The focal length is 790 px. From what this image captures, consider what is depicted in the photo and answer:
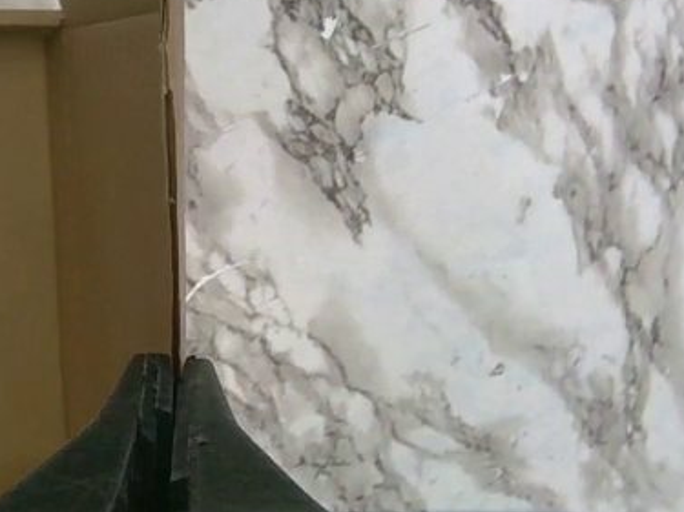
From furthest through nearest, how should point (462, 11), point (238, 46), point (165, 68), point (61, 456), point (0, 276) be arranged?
point (462, 11) > point (238, 46) > point (0, 276) > point (165, 68) > point (61, 456)

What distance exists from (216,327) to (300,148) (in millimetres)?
84

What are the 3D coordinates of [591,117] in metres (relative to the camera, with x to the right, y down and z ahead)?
(0.112, -0.064, 0.389)

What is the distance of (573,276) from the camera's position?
1.337ft

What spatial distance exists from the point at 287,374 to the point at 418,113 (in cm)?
12.8

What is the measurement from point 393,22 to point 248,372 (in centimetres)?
16.1

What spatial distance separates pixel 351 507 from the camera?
39.0 cm

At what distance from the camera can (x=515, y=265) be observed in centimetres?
39.2

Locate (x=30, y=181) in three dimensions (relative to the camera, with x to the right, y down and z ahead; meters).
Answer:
(-0.117, -0.028, 0.283)

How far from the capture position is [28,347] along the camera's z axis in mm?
298

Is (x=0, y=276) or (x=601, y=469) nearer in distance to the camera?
(x=0, y=276)

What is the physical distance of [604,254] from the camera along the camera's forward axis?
411 millimetres

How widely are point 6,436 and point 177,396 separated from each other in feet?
0.74

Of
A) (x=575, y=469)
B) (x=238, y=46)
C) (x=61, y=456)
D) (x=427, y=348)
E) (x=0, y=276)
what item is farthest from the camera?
(x=575, y=469)

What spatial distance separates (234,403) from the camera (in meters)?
0.35

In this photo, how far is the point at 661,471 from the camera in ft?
1.53

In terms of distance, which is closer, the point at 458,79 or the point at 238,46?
the point at 238,46

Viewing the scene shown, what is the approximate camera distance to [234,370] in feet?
1.14

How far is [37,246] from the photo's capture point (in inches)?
11.42

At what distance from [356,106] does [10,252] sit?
0.15 m

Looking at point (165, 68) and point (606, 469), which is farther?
point (606, 469)

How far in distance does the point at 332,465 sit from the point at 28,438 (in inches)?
5.67

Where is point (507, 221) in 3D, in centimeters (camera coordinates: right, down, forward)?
(7.5, -1.6, 38.5)
